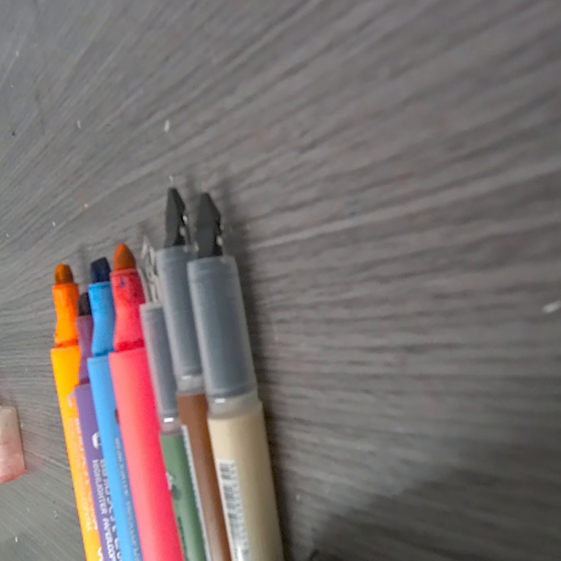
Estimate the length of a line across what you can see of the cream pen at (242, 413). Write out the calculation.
True size ≈ 1.1 cm
Edge pixels: (208, 419), (263, 411)
Size in pixels = √((263 - 208)² + (419 - 411)²) = 56 px
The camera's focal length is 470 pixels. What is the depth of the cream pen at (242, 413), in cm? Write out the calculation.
Distance = focal length · true size / size in pixels = 470 · 1.1 / 56 = 9.2 cm
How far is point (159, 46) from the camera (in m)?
0.11
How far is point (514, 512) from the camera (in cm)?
6.5
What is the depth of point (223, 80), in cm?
9.6
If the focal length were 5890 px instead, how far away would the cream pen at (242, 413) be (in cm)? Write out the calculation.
Distance = focal length · true size / size in pixels = 5890 · 1.1 / 56 = 115.7 cm
